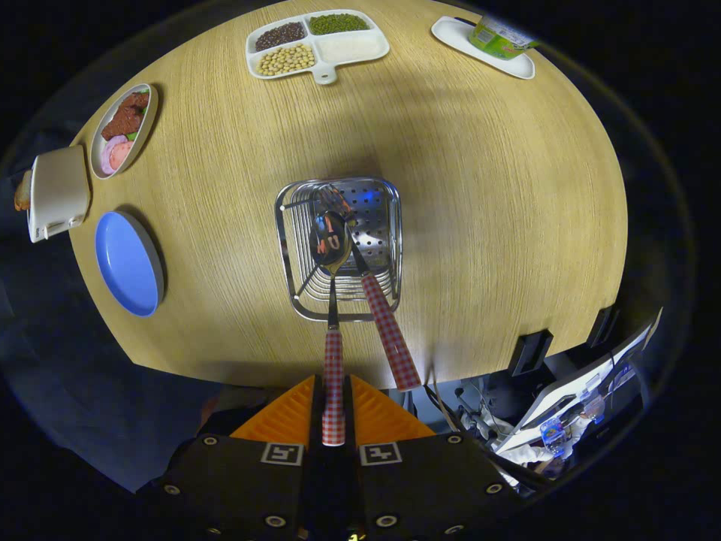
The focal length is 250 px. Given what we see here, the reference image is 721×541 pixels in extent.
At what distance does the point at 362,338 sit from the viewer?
29.9 cm

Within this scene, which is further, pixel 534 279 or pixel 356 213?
pixel 534 279

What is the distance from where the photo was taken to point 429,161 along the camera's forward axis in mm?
213

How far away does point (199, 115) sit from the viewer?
0.641ft

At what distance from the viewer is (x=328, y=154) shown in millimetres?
216

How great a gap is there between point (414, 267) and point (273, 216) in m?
0.161

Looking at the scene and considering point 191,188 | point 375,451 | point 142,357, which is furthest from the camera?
point 142,357

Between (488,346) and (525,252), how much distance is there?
0.496 feet

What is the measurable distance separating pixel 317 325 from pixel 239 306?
111mm

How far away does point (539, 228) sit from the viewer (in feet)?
0.740

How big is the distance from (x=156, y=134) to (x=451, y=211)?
0.406m

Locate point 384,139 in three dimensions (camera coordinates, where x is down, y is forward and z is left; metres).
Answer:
(-0.145, 0.206, -0.027)

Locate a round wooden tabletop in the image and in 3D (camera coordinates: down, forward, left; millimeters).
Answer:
[463, 225], at (-53, 235, -107)

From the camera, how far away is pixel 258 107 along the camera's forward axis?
0.638ft

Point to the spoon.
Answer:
[332,300]

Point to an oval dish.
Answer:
[123,129]

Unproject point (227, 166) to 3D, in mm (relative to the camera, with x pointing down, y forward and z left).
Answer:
(-137, 225, 145)

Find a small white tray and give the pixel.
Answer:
(456,35)

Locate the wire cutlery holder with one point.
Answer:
[298, 225]

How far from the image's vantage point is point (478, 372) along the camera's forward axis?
0.311m

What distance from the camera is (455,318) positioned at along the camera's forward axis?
277 millimetres

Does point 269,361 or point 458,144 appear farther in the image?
point 269,361

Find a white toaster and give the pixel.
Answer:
(58,191)
